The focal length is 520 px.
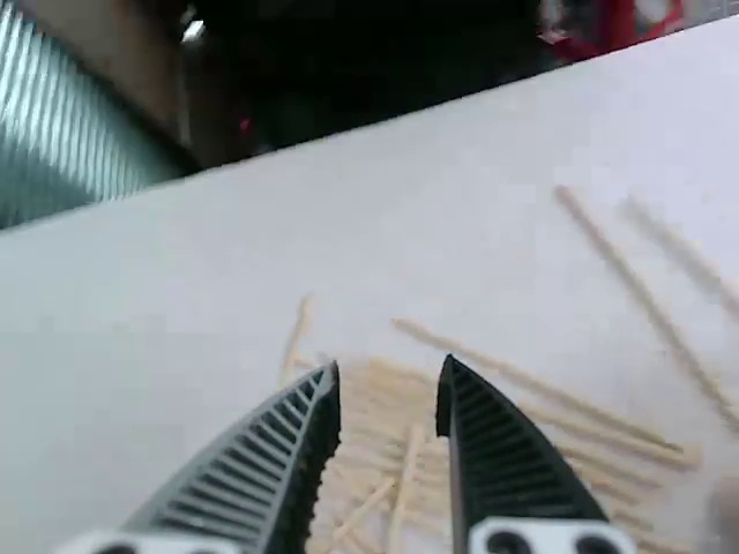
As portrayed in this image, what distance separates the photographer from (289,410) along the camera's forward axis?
0.366 ft

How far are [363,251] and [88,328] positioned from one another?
0.192 meters

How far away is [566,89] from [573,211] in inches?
3.61

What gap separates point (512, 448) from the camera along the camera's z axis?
3.92 inches

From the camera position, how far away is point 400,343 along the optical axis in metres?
0.316

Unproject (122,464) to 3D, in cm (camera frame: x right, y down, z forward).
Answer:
(-14.8, 12.1, 33.0)

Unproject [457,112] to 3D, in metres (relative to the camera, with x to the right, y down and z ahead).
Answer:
(0.068, -0.111, 0.368)

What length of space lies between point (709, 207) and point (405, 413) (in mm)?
220

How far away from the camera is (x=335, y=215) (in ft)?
1.166

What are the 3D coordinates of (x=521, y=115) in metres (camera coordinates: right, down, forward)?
(0.110, -0.106, 0.359)

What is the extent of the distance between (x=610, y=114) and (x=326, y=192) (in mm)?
195

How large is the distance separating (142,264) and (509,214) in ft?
0.820

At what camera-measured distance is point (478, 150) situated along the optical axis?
0.356 meters

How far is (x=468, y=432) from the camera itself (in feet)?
0.345

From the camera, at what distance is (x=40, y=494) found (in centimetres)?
32.6

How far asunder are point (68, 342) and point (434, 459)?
0.833 ft

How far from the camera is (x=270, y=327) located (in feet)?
1.091

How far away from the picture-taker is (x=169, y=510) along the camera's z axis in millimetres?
85
